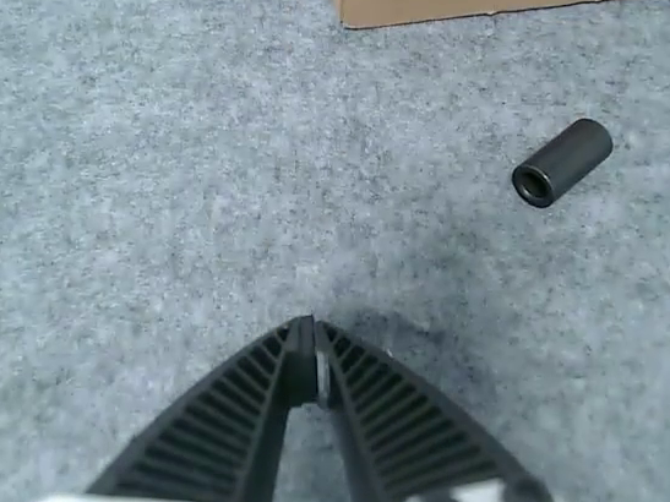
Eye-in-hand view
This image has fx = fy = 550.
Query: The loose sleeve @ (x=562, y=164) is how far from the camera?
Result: Depth: 19.0 cm.
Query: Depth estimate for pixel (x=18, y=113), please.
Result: 21.0 cm.
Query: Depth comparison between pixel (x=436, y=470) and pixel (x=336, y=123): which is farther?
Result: The farther one is pixel (x=336, y=123).
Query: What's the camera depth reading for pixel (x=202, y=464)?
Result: 8.7 cm or so.
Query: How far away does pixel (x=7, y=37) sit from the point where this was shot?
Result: It's roughly 22.6 cm from the lens.
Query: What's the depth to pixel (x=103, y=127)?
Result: Roughly 20.9 cm.
